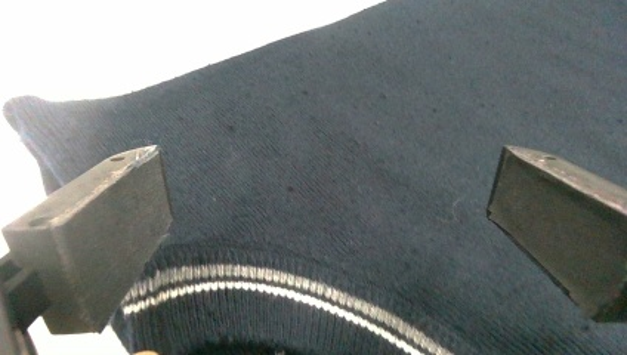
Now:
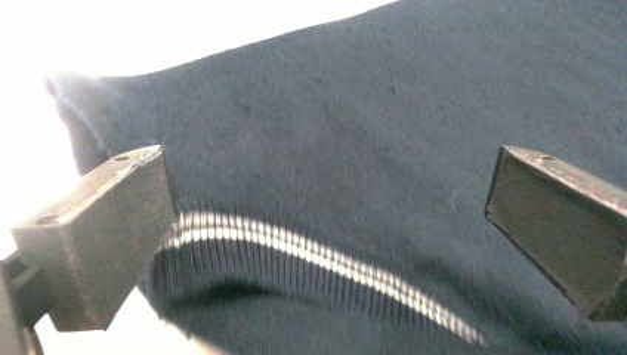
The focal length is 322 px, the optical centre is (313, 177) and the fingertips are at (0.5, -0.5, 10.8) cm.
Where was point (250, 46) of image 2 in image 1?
[232, 60]
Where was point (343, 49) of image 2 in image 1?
[329, 57]
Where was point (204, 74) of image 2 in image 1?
[185, 93]
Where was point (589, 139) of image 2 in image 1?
[590, 133]
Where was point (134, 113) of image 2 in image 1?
[108, 142]
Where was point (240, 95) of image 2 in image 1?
[223, 113]
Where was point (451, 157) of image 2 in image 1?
[449, 163]
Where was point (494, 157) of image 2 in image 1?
[495, 159]
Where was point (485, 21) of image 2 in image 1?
[472, 17]
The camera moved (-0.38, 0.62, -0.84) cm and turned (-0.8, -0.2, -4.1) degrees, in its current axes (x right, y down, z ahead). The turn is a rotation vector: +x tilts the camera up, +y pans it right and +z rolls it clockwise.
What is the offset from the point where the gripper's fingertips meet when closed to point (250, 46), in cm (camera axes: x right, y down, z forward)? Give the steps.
Match in image 1: (232, 60)
Lens distortion: small
Corrected for the turn = (232, 60) rotated by (0.8, 0.2, 4.1) degrees = (242, 49)
Shift in x = 242 - 250 = -8 px, too small to triangulate
Estimated depth: about 20.1 cm
Right of the camera = (x - centre x) * depth / focal length = (250 - 313) * 20.1 / 322 = -3.9 cm
Down from the camera = (y - centre y) * depth / focal length = (46 - 177) * 20.1 / 322 = -8.2 cm
From the fingertips = (right, down, depth) - fingertips = (-3.9, -8.2, 20.1) - (0.5, -0.5, 10.8) = (-4.4, -7.7, 9.3) cm
If I closed now, would that point be between the fingertips? no
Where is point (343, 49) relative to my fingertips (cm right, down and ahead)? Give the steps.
Match in image 1: (329, 57)
Lens distortion: small
Corrected for the turn = (329, 57) rotated by (0.8, 0.2, 4.1) degrees = (339, 53)
Shift in x = 339 - 343 = -4 px, too small to triangulate
Estimated depth: about 21.5 cm
Right of the camera = (x - centre x) * depth / focal length = (343 - 313) * 21.5 / 322 = 2.0 cm
Down from the camera = (y - centre y) * depth / focal length = (49 - 177) * 21.5 / 322 = -8.5 cm
From the fingertips = (right, down, depth) - fingertips = (2.0, -8.5, 21.5) - (0.5, -0.5, 10.8) = (1.5, -8.0, 10.7) cm
If I closed now, would that point be between the fingertips? no
